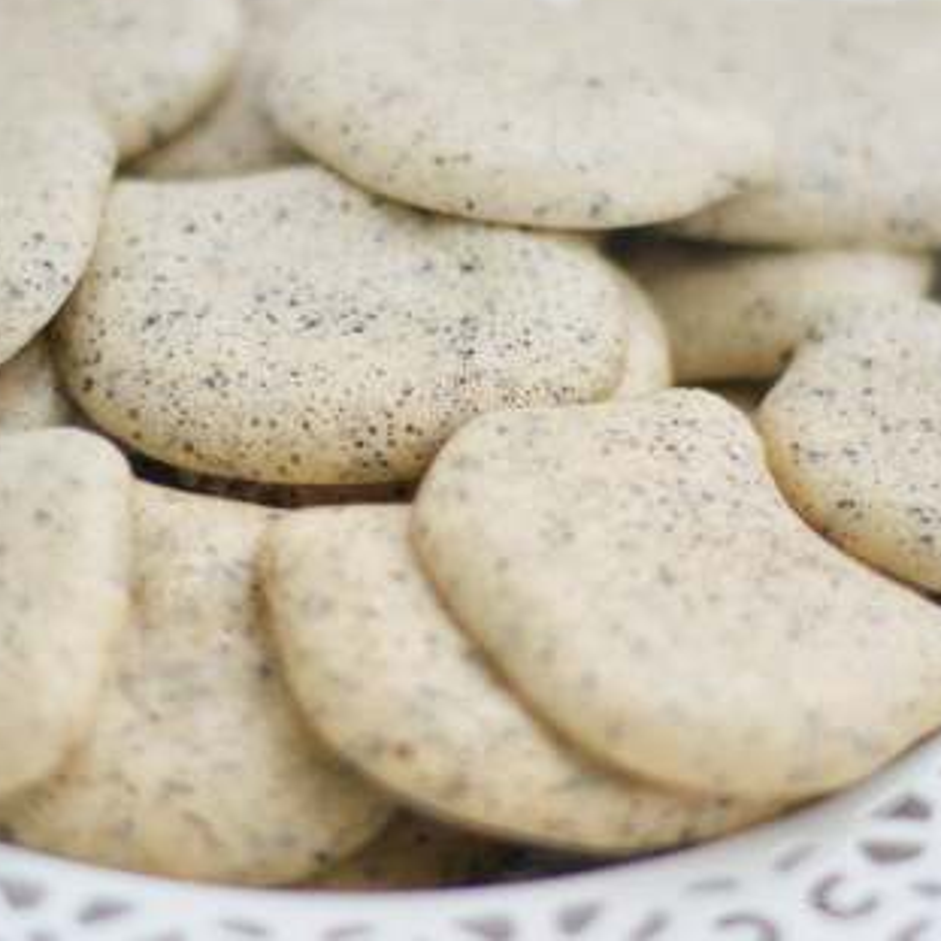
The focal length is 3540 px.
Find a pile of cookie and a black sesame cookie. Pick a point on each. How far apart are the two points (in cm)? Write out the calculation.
Pile of cookie: pixel (379, 422), depth ~ 33.3 cm
Black sesame cookie: pixel (682, 600), depth ~ 31.1 cm
Difference across the image ~ 3.0 cm
Depth difference = 33.3 - 31.1 = 2.2 cm
Straight-line distance = sqrt(difference across the image**2 + depth difference**2) = sqrt(3.0**2 + 2.2**2) = 3.7 cm
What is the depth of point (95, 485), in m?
0.316
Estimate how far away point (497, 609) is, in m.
0.308
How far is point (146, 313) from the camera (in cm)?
34.0
